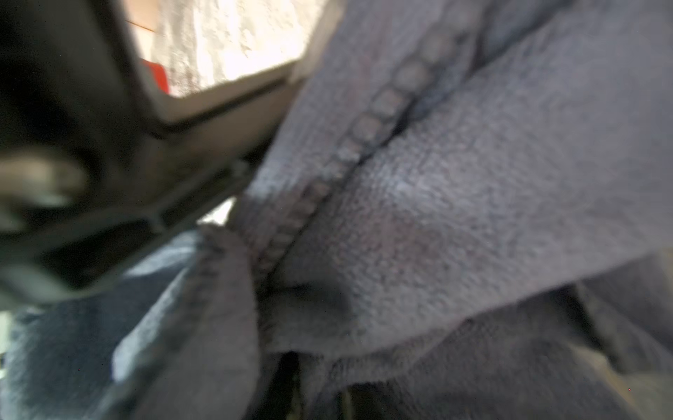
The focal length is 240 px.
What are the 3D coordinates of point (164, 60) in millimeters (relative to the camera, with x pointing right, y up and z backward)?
(-203, 175, -302)

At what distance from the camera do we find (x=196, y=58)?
9.63 inches

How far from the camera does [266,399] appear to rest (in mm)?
61

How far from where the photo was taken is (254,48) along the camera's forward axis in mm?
181

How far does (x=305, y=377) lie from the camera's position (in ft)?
0.236

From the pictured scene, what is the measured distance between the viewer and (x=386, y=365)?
70 mm

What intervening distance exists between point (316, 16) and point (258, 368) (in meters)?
0.165

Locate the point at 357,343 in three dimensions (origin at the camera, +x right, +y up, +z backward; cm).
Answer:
(0.9, -3.3, -6.1)

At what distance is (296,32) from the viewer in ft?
0.494

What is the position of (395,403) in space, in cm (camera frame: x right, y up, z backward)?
(1.9, -4.9, -6.3)

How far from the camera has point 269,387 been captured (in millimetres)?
65

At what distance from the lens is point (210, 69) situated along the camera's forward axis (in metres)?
0.228

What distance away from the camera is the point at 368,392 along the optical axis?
0.063 m
